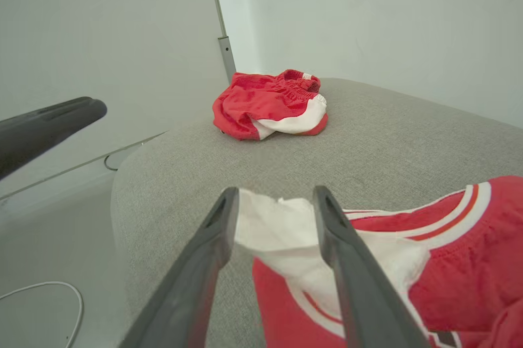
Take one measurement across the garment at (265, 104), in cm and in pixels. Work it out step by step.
Actual size ≈ 17.9 cm
Edge pixels: (212, 108), (325, 101)
Apparent size = sqrt((325 - 212)^2 + (108 - 101)^2) = 113 px
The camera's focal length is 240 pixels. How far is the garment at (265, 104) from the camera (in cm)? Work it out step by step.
Distance from the camera = focal length * actual size / apparent size = 240 * 17.9 / 113 = 38.0 cm
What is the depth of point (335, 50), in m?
0.72
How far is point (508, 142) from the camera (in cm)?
24.7
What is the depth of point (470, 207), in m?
0.16
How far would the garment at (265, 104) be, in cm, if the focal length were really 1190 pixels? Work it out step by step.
Distance from the camera = focal length * actual size / apparent size = 1190 * 17.9 / 113 = 188.5 cm
